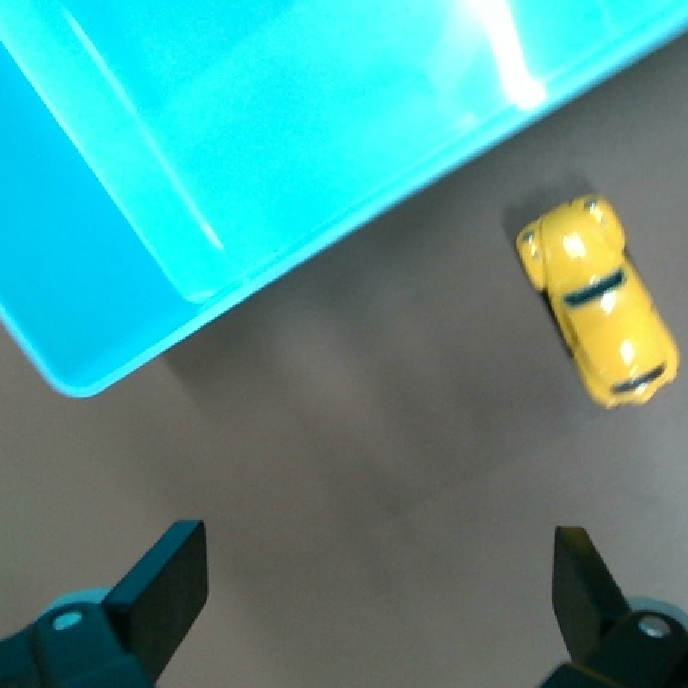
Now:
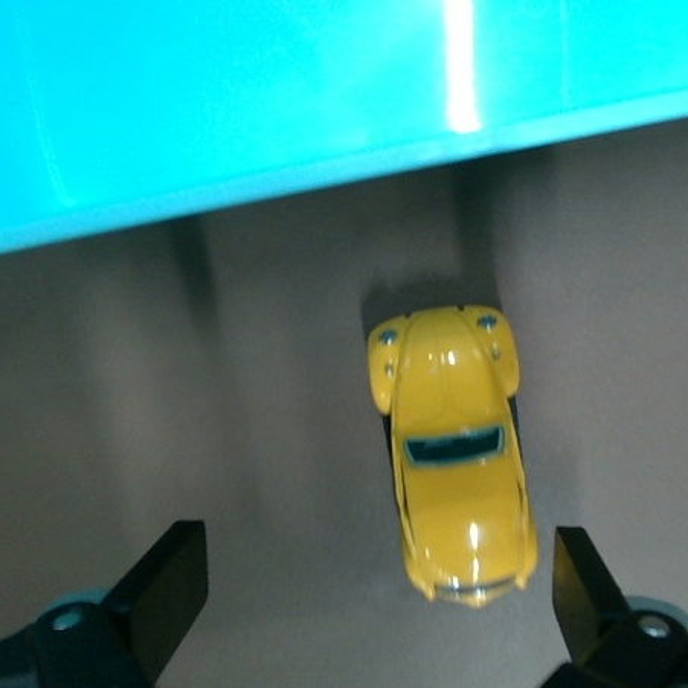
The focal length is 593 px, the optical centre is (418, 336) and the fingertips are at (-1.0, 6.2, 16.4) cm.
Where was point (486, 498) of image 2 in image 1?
[626, 315]
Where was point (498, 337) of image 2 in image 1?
[601, 213]
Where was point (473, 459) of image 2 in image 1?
[609, 293]
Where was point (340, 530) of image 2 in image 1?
[534, 383]
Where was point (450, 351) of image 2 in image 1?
[573, 232]
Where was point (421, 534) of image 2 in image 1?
[591, 354]
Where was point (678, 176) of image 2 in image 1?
out of view
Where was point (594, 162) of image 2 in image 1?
[633, 73]
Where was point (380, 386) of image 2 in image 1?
[533, 270]
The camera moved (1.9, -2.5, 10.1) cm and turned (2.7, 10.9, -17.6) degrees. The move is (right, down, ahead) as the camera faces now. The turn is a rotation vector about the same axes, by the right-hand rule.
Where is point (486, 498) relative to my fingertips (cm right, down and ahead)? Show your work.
In image 1: (626, 315)
Lens distortion: small
Without the rotation = (626, 315) rotated by (-2.7, -10.9, 17.6) degrees = (500, 387)
Disparity in y = 387 - 498 = -111 px
Pixels from centre = 387 - 336 = 51 px
Depth = (focal length * move down - pixels from centre * move ahead) / disparity = (593 * (-2.5) - 51 * 10.1) / (-111) = (-1482.5 - 515.1) / (-111) = -1997.6 / (-111) = 18.0 cm
Right of the camera = (x - centre x) * depth / focal length = (486 - 418) * 18.0 / 593 = 2.1 cm
Down from the camera = (y - centre y) * depth / focal length = (498 - 336) * 18.0 / 593 = 4.9 cm
From the fingertips = (right, down, depth) - fingertips = (2.1, 4.9, 18.0) - (-1.0, 6.2, 16.4) = (3.1, -1.3, 1.6) cm
Between the fingers? no
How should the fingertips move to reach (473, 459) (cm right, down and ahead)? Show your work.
In image 1: (609, 293)
Lens distortion: small
Without the rotation = (609, 293) rotated by (-2.7, -10.9, 17.6) degrees = (492, 362)
Disparity in y = 362 - 459 = -97 px
Pixels from centre = 362 - 336 = 26 px
Depth = (focal length * move down - pixels from centre * move ahead) / disparity = (593 * (-2.5) - 26 * 10.1) / (-97) = (-1482.5 - 262.6) / (-97) = -1745.1 / (-97) = 18.0 cm
Right of the camera = (x - centre x) * depth / focal length = (473 - 418) * 18.0 / 593 = 1.7 cm
Down from the camera = (y - centre y) * depth / focal length = (459 - 336) * 18.0 / 593 = 3.7 cm
From the fingertips = (right, down, depth) - fingertips = (1.7, 3.7, 18.0) - (-1.0, 6.2, 16.4) = (2.7, -2.5, 1.6) cm
Between the fingers? no
